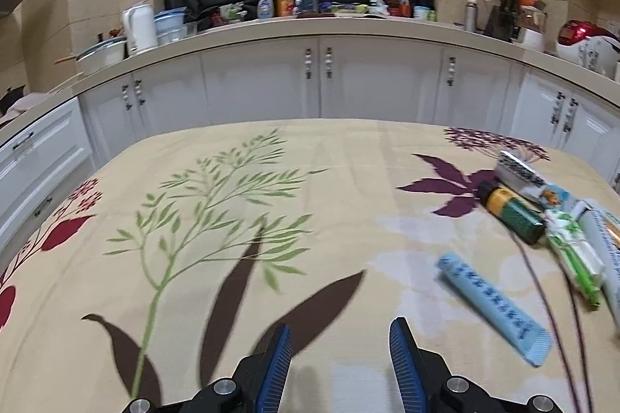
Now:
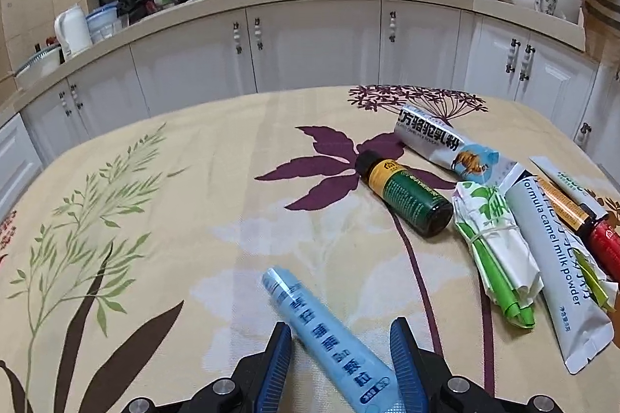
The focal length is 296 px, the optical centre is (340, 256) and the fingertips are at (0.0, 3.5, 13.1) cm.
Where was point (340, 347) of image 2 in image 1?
[505, 302]
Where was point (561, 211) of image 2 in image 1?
[610, 234]
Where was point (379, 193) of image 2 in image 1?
[495, 212]
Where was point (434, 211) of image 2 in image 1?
[540, 226]
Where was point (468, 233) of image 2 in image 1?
[558, 242]
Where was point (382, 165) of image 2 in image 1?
[498, 192]
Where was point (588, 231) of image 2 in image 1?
out of view
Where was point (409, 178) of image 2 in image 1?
[520, 203]
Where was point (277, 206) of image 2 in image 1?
[427, 211]
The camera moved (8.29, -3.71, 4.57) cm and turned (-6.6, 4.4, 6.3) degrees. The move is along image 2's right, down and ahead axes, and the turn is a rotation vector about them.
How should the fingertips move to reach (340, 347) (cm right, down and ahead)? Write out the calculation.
Same point in image 1: (505, 302)
Lens distortion: too large to triangulate
Estimated depth ≈ 11.1 cm
Right of the camera = (x − centre x) × depth ÷ focal length = (340 − 340) × 11.1 ÷ 296 = 0.0 cm
Down from the camera = (y − centre y) × depth ÷ focal length = (347 − 256) × 11.1 ÷ 296 = 3.4 cm
Offset = (right, down, depth) − fingertips = (0.0, 3.4, 11.1) − (0.0, 3.5, 13.1) = (0.0, -0.1, -2.0) cm
Would the fingertips close on that exact spot? yes
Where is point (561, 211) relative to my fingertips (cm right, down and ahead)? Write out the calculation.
Same point in image 1: (610, 234)
Lens distortion: too large to triangulate
Estimated depth ≈ 14.8 cm
Right of the camera ≈ 14.2 cm
Down from the camera ≈ -2.9 cm
Offset = (right, down, depth) − fingertips = (14.2, -2.9, 14.8) − (0.0, 3.5, 13.1) = (14.2, -6.4, 1.7) cm
Would the fingertips close on that exact spot? no
